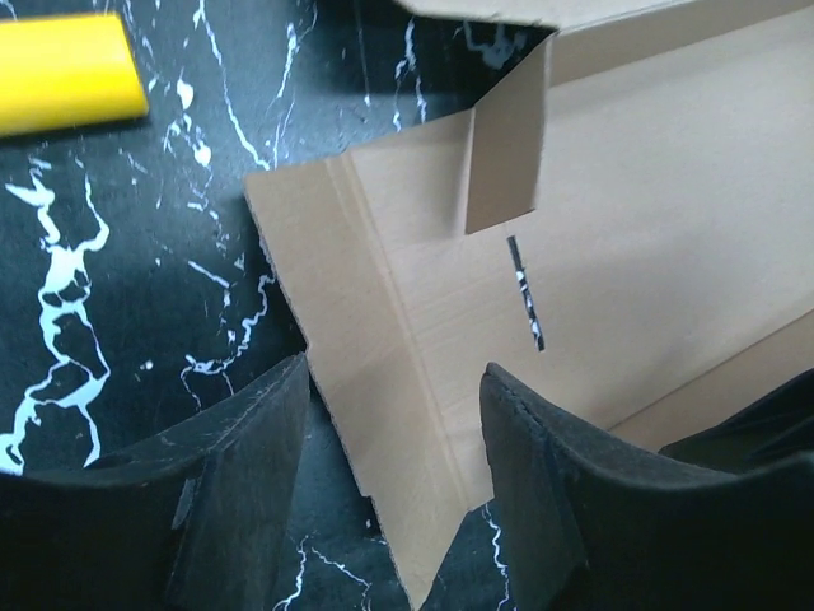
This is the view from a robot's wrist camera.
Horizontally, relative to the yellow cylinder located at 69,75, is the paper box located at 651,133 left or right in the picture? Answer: right
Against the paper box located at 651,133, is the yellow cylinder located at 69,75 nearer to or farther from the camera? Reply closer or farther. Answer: closer
